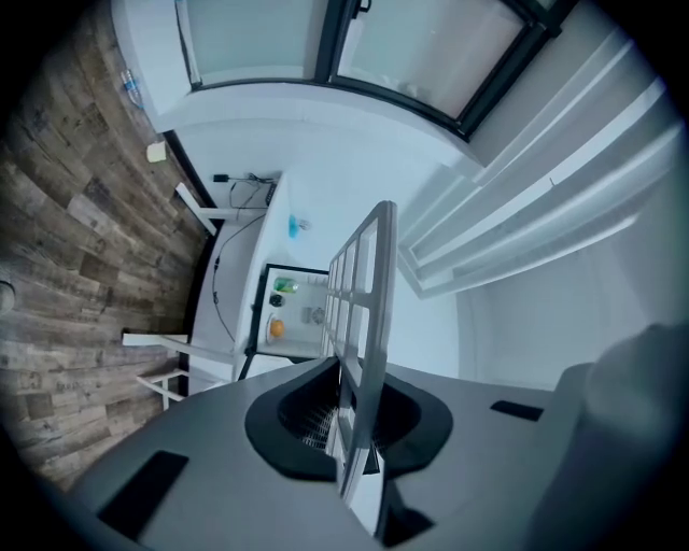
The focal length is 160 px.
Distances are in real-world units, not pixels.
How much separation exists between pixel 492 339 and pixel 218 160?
3086mm

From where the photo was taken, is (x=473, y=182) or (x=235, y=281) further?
(x=235, y=281)

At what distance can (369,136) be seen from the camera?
23.98 inches

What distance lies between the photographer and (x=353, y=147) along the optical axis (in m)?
0.675

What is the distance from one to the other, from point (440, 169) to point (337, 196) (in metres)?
0.643

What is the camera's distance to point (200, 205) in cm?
89.5

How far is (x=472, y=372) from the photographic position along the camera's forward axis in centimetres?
140.8

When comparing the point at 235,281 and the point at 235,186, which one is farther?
the point at 235,281

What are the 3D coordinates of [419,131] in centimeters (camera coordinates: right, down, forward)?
(28.5, -56.2, 47.2)

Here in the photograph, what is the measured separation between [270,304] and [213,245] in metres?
0.883

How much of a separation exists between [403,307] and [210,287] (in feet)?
5.226

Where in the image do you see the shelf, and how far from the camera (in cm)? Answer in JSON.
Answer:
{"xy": [373, 324], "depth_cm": 6.9}

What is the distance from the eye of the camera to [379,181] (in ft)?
2.838

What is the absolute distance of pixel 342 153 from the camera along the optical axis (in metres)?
0.704

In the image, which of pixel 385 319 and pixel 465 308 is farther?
pixel 465 308

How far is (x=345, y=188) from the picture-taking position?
0.930 metres

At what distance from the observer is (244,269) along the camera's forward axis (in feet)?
3.546

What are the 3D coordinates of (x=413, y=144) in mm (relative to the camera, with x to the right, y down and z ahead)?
(280, -542, 528)
